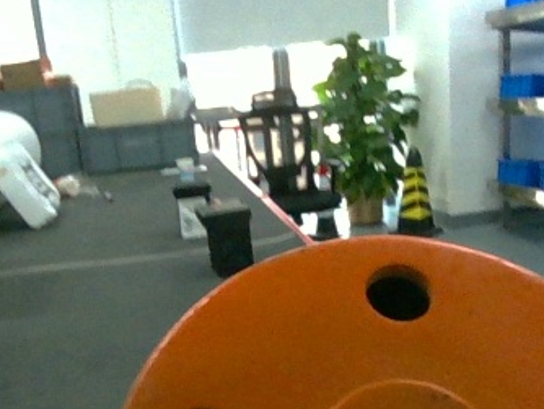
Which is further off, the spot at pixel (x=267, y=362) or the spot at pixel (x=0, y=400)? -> spot at pixel (x=0, y=400)
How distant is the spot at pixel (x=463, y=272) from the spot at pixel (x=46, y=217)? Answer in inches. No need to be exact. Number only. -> 80
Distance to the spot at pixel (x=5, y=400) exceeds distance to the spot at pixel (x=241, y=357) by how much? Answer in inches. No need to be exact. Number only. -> 31
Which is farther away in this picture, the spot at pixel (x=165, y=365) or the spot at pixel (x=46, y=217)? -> spot at pixel (x=46, y=217)
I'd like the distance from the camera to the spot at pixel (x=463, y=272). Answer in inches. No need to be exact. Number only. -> 3
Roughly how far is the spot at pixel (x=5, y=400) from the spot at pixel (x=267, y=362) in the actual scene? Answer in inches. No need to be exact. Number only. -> 35
